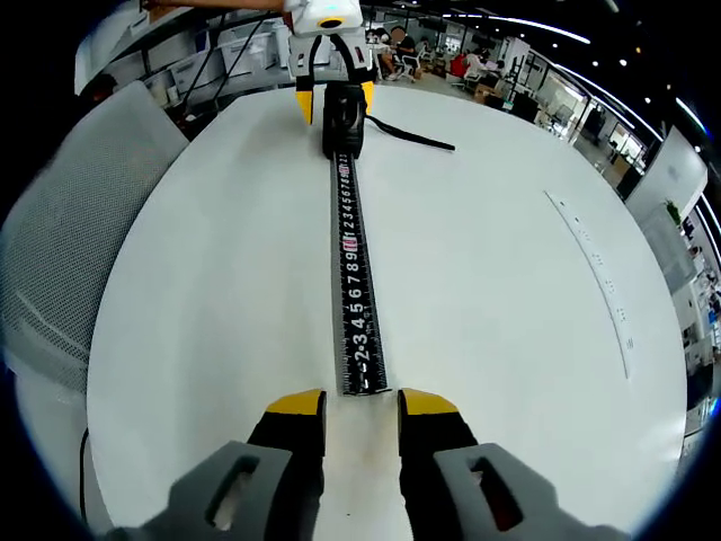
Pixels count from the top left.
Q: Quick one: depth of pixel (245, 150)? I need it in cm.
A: 25.3 centimeters.
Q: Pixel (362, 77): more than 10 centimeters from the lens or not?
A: Yes.
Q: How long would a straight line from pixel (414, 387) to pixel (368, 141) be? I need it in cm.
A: 28.2 centimeters.
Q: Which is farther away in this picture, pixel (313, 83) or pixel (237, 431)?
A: Pixel (313, 83).
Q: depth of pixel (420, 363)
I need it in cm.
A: 13.8 centimeters.
